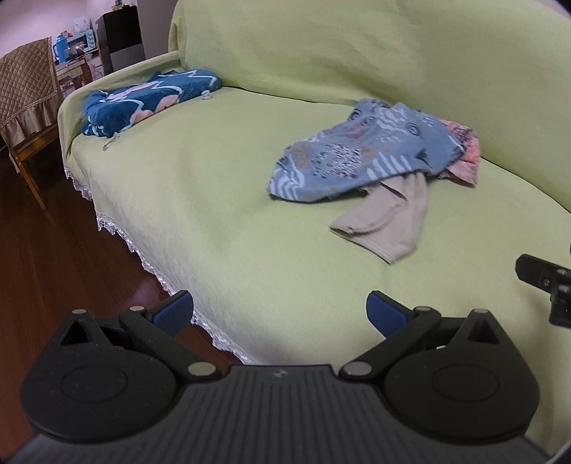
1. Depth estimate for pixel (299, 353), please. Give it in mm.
266
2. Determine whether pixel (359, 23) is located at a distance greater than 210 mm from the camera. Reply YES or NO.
YES
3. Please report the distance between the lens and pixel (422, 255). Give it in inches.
12.6
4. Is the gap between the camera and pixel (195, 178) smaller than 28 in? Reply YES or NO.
YES
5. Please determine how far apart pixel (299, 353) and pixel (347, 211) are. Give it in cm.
21.5
